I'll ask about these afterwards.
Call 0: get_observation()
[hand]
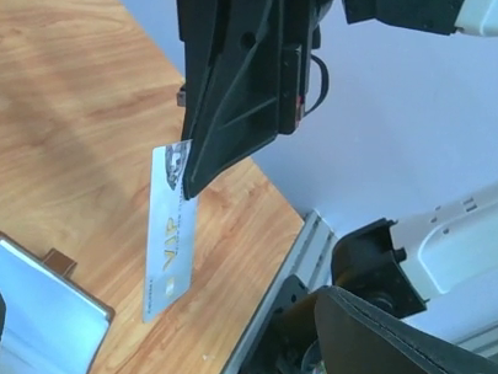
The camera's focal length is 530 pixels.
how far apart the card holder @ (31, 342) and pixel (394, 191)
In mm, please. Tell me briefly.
They're about 609 mm apart.
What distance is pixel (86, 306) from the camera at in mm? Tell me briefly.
Pixel (86, 306) sits about 347 mm away.
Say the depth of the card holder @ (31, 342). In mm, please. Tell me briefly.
The depth is 301 mm.
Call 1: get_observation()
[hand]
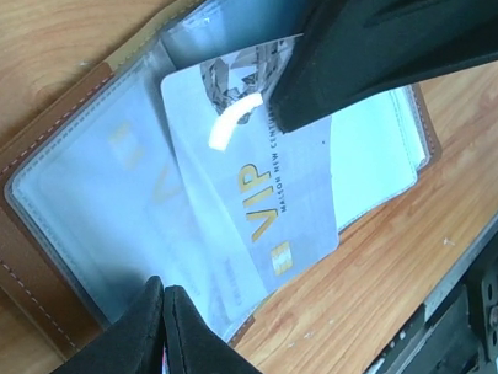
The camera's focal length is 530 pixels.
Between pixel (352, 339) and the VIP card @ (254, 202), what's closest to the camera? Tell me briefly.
That would be the VIP card @ (254, 202).
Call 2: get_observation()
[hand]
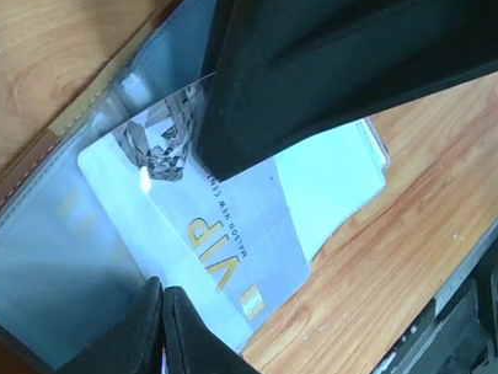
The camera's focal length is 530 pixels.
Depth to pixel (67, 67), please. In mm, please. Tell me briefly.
It's 132 mm away.
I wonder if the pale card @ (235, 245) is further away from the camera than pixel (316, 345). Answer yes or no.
No.
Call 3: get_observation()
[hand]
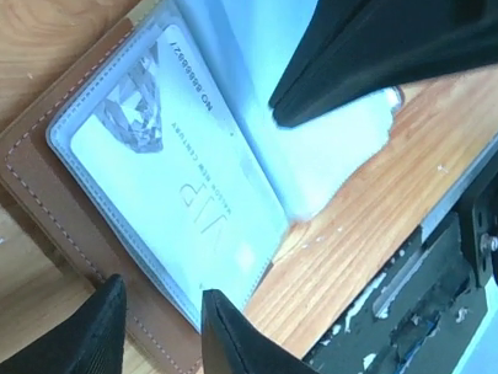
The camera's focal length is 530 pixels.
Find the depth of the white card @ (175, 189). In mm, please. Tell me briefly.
The white card @ (175, 189) sits about 154 mm away.
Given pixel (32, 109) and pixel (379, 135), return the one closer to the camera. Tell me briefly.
I'd say pixel (32, 109).
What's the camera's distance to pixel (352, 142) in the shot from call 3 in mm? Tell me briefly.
Roughly 226 mm from the viewpoint.
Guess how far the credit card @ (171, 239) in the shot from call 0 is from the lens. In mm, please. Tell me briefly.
Maybe 258 mm.
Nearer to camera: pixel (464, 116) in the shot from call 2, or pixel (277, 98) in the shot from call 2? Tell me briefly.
Pretty sure it's pixel (277, 98) in the shot from call 2.
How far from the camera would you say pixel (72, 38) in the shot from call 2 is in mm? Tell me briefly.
Around 132 mm.
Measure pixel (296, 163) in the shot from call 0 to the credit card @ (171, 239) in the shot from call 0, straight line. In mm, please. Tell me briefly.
Close to 573 mm.
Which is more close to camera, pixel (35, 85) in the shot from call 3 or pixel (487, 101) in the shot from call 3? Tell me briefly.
Pretty sure it's pixel (35, 85) in the shot from call 3.
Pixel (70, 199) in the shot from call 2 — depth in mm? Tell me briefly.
128 mm from the camera.
